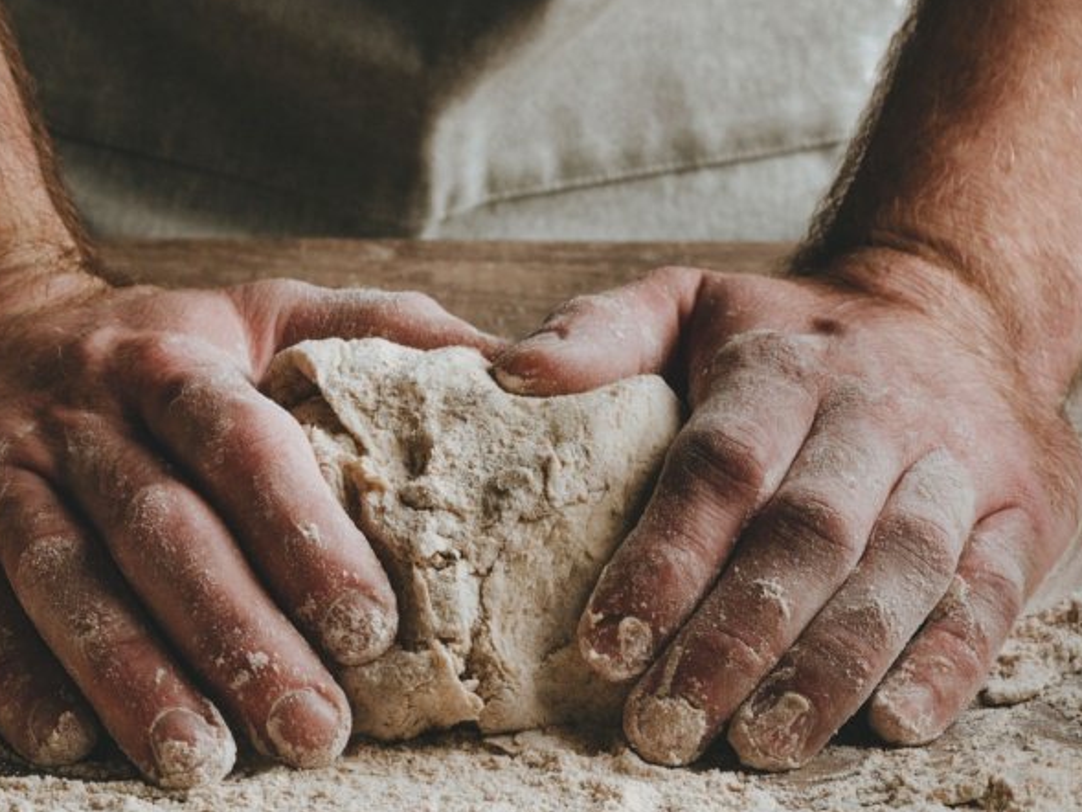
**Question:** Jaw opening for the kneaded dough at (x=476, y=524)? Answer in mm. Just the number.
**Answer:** 96

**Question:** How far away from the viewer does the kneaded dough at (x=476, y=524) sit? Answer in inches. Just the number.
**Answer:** 29.9

